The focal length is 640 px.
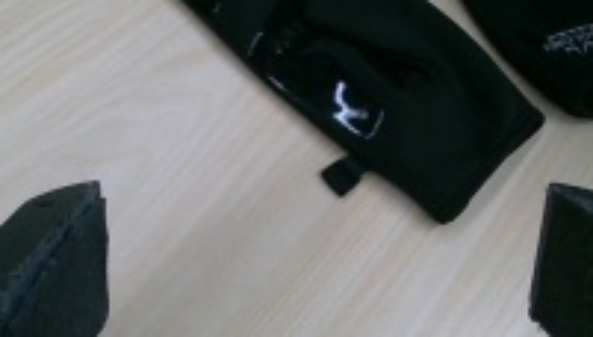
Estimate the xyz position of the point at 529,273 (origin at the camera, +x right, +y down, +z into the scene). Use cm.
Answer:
(9.8, 4.4, 27.3)

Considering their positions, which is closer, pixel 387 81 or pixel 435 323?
pixel 435 323

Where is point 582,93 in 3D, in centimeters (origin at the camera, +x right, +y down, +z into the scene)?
(13.8, -3.6, 31.7)

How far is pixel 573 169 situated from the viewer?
30.7 cm

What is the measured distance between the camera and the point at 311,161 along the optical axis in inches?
10.69

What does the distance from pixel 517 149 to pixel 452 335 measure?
100mm

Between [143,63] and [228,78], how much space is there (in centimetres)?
3.7

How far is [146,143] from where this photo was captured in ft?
0.835

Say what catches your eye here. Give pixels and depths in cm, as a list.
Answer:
- glove (334,51): 28.9 cm

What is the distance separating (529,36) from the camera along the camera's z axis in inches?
12.62

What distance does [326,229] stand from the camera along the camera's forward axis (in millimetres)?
258

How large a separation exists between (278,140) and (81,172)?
0.082 meters

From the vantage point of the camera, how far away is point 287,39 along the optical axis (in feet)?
0.940

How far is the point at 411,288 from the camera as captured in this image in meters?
0.256

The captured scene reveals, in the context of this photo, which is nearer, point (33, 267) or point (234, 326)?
point (33, 267)

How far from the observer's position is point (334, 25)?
291 mm

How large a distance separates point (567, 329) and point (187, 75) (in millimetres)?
210

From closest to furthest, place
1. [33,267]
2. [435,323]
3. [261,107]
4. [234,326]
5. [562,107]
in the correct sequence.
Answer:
1. [33,267]
2. [234,326]
3. [435,323]
4. [261,107]
5. [562,107]
